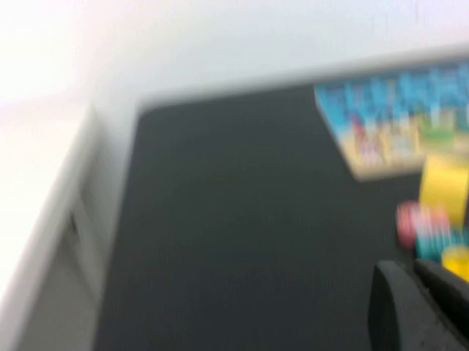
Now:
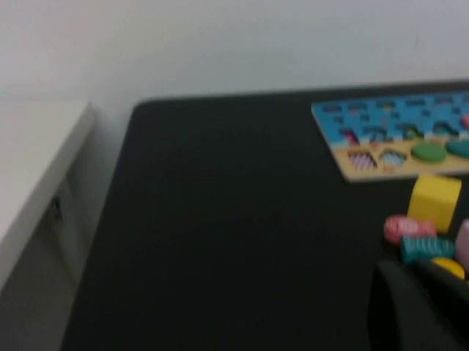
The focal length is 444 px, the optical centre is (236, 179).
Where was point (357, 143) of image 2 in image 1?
[362, 125]
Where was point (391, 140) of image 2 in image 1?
[397, 119]
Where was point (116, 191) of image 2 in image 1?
[125, 204]
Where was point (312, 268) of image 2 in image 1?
[326, 265]
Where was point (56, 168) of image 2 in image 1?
[64, 186]
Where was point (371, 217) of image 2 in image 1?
[381, 205]
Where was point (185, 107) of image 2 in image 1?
[186, 108]
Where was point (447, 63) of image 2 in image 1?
[449, 29]
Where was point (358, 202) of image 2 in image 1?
[368, 191]
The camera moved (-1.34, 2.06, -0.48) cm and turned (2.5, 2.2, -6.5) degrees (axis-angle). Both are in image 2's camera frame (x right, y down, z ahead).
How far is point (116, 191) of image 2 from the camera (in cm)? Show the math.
Match in image 1: (125, 204)
Lens distortion: small
With the camera's turn undone = (125, 204) rotated by (-2.5, -2.2, 6.5) degrees = (103, 210)
Shift in y = 210 - 191 = 19 px
Pixels from centre = 210 - 179 = 31 px
Depth = (focal length * move down - pixels from centre * move ahead) / shift = (444 * 2.06 - 31 * (-0.48)) / 19 = (914.64 - (-14.88)) / 19 = 929.52 / 19 = 48.9 cm
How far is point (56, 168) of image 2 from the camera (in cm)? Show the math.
Match in image 1: (64, 186)
Lens distortion: small
With the camera's turn undone = (64, 186) rotated by (-2.5, -2.2, 6.5) degrees = (43, 185)
Shift in y = 185 - 168 = 17 px
Pixels from centre = 185 - 179 = 6 px
Depth = (focal length * move down - pixels from centre * move ahead) / shift = (444 * 2.06 - 6 * (-0.48)) / 17 = (914.64 - (-2.88)) / 17 = 917.52 / 17 = 54.0 cm
